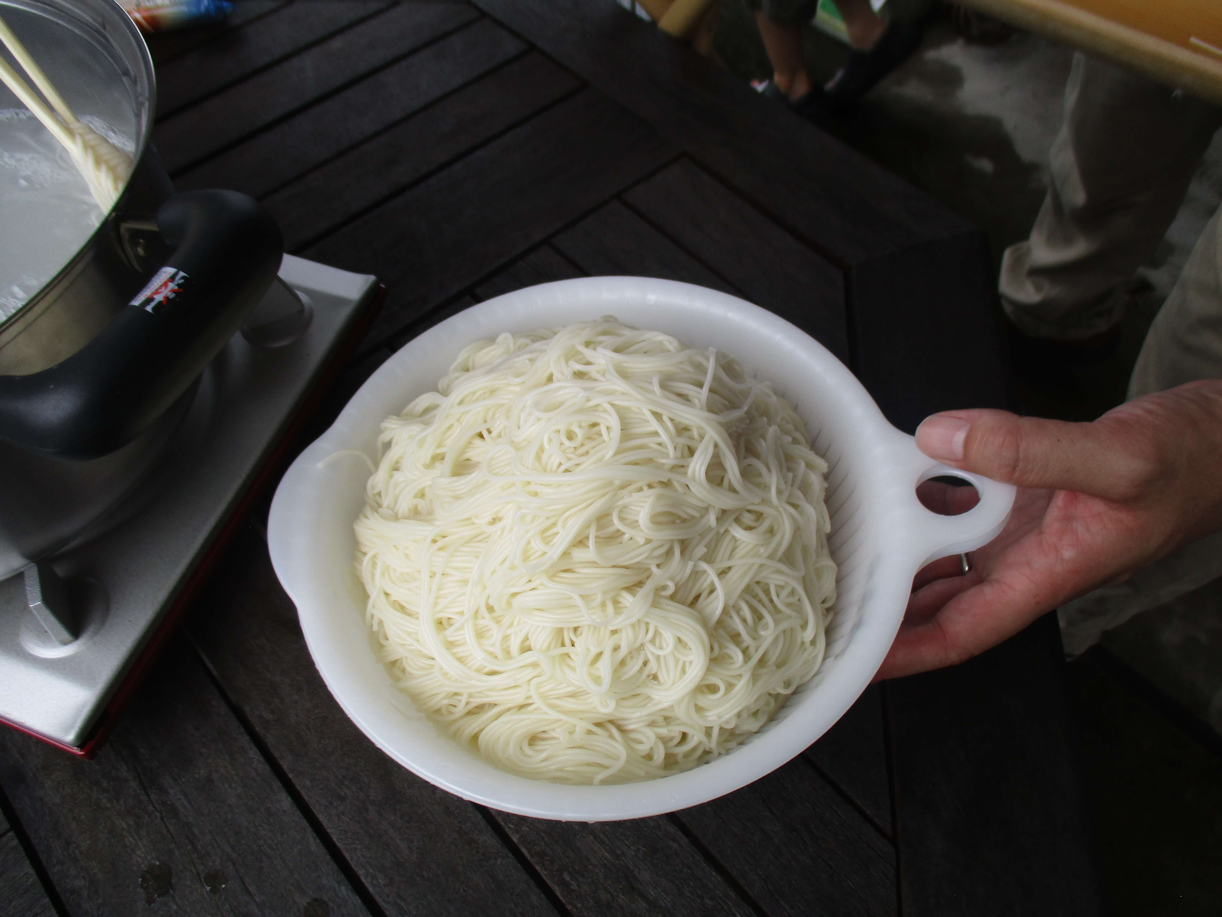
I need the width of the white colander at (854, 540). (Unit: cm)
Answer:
About 23.0 centimeters, judging by the image.
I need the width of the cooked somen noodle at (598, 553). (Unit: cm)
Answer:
About 19.3 centimeters, judging by the image.
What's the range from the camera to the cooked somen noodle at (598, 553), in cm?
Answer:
Close to 35.7 centimeters.
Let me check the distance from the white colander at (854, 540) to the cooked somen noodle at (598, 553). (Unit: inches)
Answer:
Best guess: 4.7 inches.
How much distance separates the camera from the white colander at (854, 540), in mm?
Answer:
About 389 millimeters from the camera.
